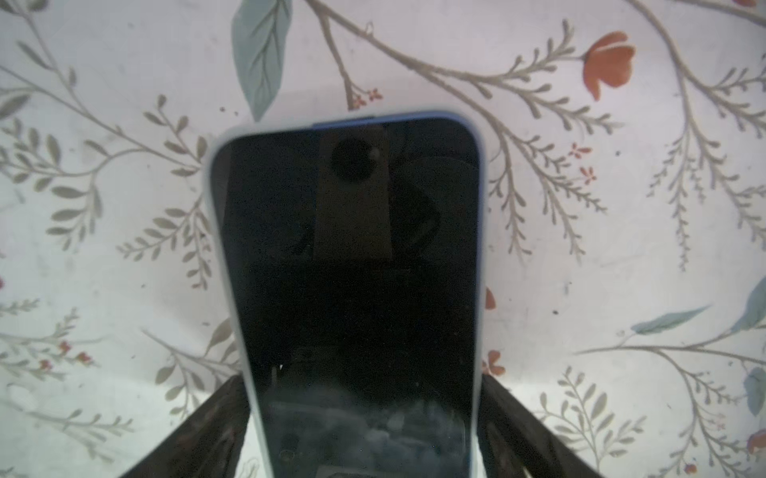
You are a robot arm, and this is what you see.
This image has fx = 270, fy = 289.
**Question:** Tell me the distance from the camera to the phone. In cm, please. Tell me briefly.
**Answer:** Roughly 8.3 cm.

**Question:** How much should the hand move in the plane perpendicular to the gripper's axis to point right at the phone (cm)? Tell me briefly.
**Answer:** You'd go 0.3 cm to the right and 4.5 cm up.

